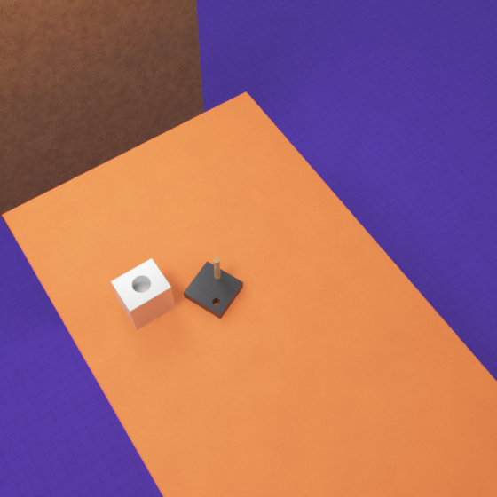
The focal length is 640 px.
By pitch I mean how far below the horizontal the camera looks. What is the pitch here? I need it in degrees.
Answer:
About 62 degrees.
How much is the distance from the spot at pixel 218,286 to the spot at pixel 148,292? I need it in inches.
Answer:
About 5 in.
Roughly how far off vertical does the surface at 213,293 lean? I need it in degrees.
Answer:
About 90 degrees.
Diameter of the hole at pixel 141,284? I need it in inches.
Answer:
About 1 in.
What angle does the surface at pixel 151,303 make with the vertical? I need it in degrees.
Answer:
About 1 degree.
